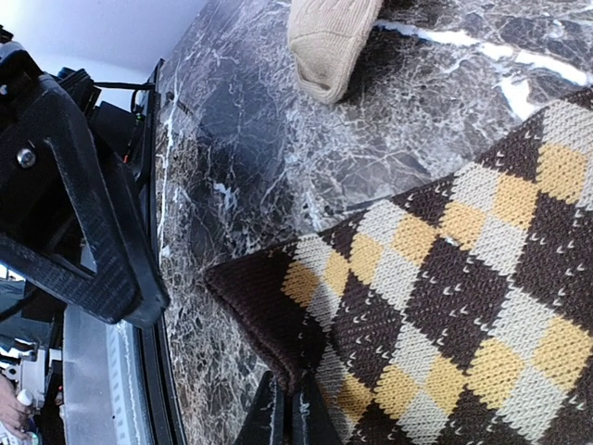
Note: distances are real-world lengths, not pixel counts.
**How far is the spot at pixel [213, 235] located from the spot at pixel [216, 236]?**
0.3cm

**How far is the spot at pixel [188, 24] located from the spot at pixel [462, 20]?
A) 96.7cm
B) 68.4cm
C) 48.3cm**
C)

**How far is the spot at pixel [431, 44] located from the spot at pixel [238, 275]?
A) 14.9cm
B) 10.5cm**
B)

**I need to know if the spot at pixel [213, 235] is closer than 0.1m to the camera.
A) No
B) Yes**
A)

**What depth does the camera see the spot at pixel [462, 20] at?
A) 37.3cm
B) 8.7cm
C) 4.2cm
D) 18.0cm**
B)

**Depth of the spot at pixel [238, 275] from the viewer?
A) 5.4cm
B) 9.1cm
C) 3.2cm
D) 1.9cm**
B)

